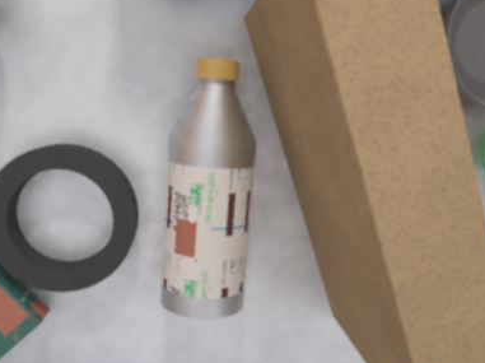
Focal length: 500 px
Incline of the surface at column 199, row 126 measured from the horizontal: 37 deg
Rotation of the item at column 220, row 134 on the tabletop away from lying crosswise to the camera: 85 deg
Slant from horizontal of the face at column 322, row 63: 90 deg
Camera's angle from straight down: 11 deg
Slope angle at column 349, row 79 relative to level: 0 deg
